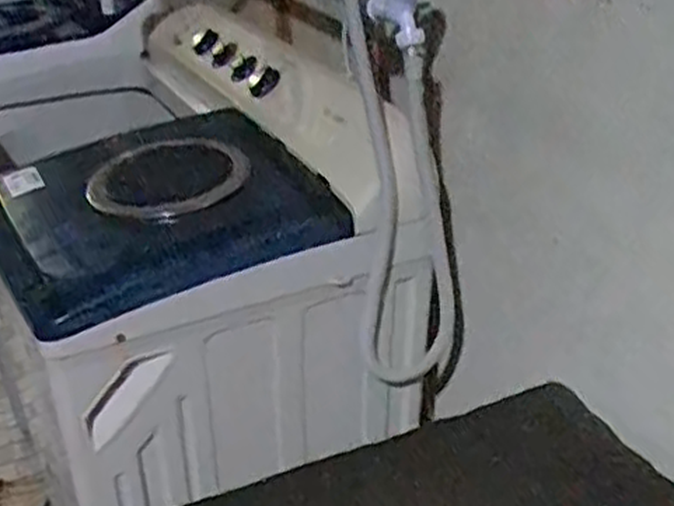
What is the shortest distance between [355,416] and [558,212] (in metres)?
0.395

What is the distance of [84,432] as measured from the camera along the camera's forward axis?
953 millimetres

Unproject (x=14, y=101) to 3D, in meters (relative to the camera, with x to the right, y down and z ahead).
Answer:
(-0.657, -0.308, 1.650)

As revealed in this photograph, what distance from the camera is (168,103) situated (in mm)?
1771

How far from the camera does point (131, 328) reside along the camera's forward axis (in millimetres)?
913

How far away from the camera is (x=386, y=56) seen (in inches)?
41.44

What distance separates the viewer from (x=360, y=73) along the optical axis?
3.459 feet

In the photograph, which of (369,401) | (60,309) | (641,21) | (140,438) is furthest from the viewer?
(369,401)

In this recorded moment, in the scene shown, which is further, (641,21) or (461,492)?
(461,492)

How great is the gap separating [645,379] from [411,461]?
0.274 m

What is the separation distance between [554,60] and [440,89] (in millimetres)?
198

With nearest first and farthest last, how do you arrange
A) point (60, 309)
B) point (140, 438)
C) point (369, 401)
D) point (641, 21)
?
point (641, 21)
point (60, 309)
point (140, 438)
point (369, 401)

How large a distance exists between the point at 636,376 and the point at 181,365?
52.1 cm

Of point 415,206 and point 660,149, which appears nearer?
point 660,149

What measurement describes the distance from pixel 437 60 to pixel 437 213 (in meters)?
0.233

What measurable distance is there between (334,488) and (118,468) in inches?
11.21

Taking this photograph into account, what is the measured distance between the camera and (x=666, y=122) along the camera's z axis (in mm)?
804

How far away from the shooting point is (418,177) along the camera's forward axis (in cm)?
101.2

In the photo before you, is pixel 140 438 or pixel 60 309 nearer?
pixel 60 309

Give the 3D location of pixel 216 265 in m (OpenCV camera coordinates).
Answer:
(-0.140, 0.015, 0.945)

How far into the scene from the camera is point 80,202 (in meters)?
1.066

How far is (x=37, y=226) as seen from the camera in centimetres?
100.6

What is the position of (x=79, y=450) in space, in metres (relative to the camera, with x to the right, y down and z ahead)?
(-0.308, 0.236, 0.961)
